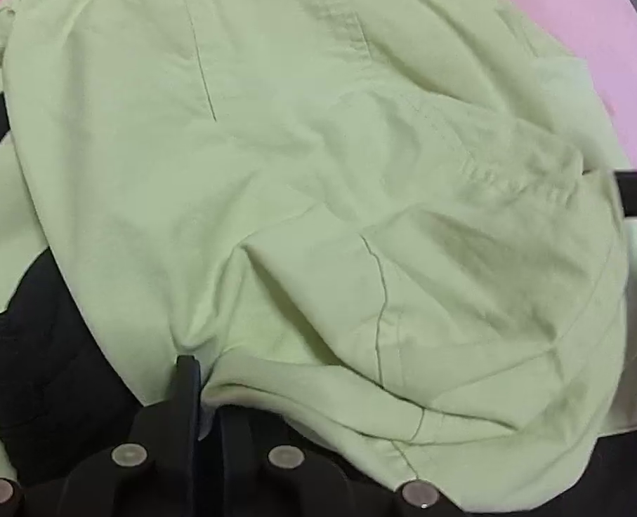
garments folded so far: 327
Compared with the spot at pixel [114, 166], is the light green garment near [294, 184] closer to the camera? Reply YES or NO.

NO

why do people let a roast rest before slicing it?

so it keeps its juices

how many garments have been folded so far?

327 garments

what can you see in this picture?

there's a wrinkled light green garment, some black cloth, a bit of something pink in the top corner, and black gripper parts with round metal fasteners along the bottom.

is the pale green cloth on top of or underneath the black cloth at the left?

top

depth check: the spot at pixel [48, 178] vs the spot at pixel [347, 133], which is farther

spot at pixel [347, 133]

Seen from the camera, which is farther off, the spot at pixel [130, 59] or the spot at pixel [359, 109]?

spot at pixel [359, 109]

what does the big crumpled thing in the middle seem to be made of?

it seems to be made of a soft woven fabric, maybe cotton.

